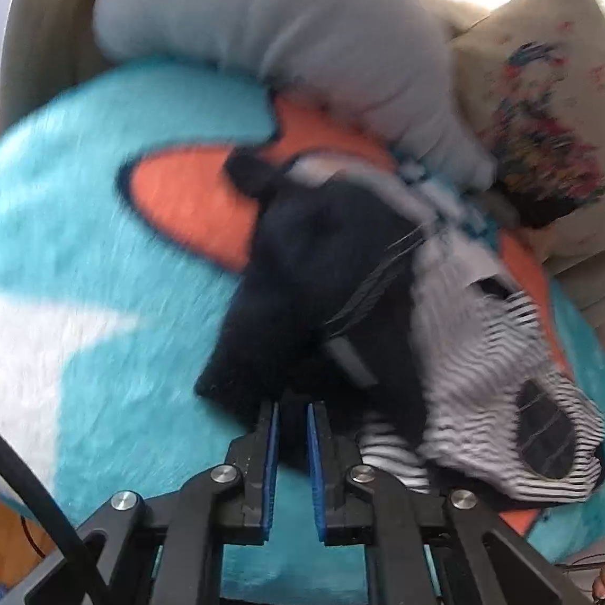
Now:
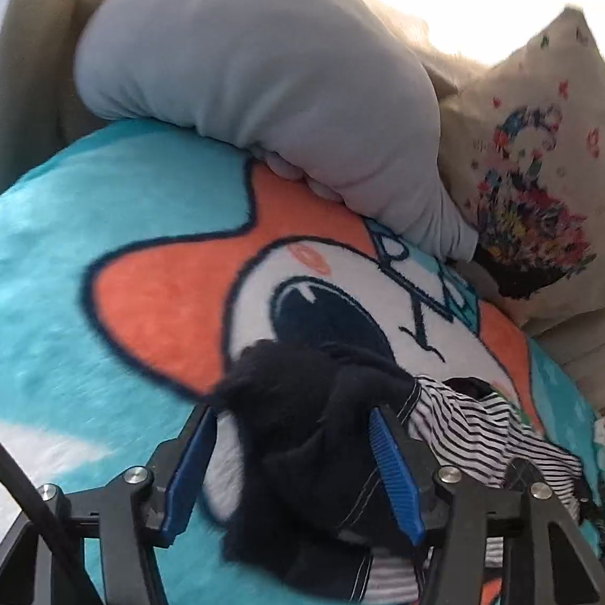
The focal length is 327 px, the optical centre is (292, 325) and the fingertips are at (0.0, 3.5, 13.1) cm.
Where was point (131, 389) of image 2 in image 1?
[165, 263]
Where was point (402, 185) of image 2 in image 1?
[420, 109]
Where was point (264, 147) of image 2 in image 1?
[286, 76]
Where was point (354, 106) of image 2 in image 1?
[369, 36]
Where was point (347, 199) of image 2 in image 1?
[367, 124]
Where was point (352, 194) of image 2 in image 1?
[372, 118]
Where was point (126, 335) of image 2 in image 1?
[162, 216]
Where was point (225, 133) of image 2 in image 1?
[249, 62]
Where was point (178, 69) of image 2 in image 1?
[201, 5]
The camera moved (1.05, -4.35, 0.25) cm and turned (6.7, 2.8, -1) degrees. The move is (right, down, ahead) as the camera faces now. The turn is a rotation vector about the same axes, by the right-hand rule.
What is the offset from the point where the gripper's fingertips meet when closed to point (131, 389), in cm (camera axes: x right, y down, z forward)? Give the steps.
Same point in image 1: (165, 263)
Lens distortion: too large to triangulate
Depth by eye ≈ 13.8 cm
Right of the camera ≈ -7.6 cm
Down from the camera ≈ 3.0 cm
Offset = (right, down, depth) − fingertips = (-7.6, 3.0, 13.8) − (0.0, 3.5, 13.1) = (-7.6, -0.5, 0.7) cm
Between the fingers? no
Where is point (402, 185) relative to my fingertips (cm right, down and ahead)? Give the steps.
Same point in image 1: (420, 109)
Lens distortion: too large to triangulate
Depth by eye ≈ 26.4 cm
Right of the camera ≈ 10.0 cm
Down from the camera ≈ -12.7 cm
Offset = (right, down, depth) − fingertips = (10.0, -12.7, 26.4) − (0.0, 3.5, 13.1) = (10.0, -16.2, 13.3) cm
Between the fingers? no
